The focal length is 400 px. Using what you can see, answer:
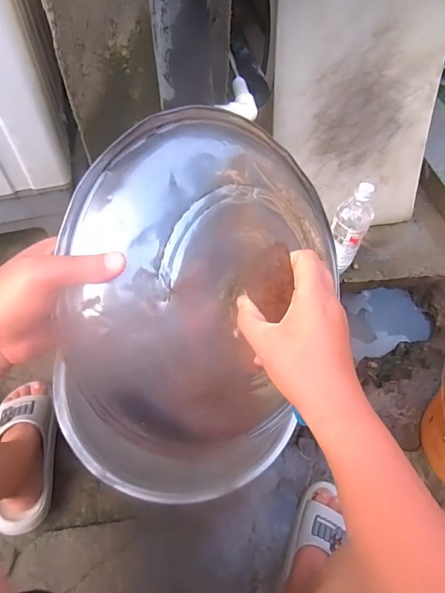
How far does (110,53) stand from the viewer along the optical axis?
0.617 m

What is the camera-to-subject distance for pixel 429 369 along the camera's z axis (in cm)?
98.1

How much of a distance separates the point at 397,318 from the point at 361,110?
70.7cm

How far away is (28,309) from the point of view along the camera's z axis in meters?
0.279

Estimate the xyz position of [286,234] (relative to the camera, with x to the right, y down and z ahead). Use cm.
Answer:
(6.5, -6.4, 41.2)

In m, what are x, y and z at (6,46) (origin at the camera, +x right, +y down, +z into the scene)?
(-0.369, -0.428, 0.693)

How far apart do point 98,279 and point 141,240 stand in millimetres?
49

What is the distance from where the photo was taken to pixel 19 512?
71.7 centimetres

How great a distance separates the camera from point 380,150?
35.82 inches

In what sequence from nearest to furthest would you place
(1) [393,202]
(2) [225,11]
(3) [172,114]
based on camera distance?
1. (3) [172,114]
2. (2) [225,11]
3. (1) [393,202]

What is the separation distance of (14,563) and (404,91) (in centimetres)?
119.0

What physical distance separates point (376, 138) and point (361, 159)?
5.2 centimetres

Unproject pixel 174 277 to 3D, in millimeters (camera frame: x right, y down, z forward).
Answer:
(-39, -16, 333)

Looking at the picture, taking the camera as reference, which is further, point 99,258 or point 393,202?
point 393,202

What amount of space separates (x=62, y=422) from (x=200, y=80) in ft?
1.964

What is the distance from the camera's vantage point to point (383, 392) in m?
0.995

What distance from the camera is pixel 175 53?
0.561 meters

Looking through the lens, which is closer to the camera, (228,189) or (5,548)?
(228,189)

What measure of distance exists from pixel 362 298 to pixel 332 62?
0.676 meters

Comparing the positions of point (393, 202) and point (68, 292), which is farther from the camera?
point (393, 202)

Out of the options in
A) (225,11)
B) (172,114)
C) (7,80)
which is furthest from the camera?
(7,80)

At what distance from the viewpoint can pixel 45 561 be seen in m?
0.723

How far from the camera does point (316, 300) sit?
1.046 ft
